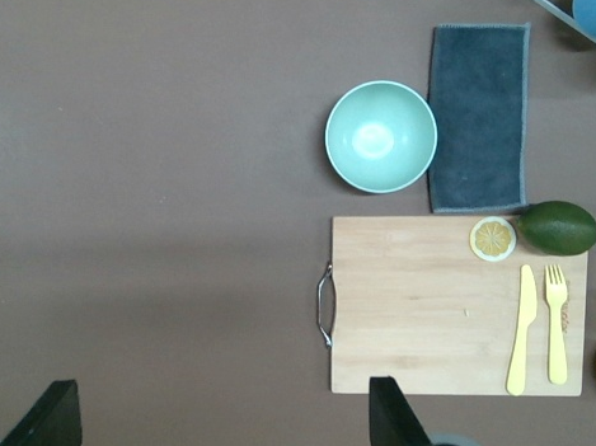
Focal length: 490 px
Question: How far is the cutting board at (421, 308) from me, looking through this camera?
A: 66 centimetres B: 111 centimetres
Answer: A

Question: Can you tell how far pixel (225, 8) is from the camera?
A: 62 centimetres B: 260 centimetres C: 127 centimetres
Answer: A

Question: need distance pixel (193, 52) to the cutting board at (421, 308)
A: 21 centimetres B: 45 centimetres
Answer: B

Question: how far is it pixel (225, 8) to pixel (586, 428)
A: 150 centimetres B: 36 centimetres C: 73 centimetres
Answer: C

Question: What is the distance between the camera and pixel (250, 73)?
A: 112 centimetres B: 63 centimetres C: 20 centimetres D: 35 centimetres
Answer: B

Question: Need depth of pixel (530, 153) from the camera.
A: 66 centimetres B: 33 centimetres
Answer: A

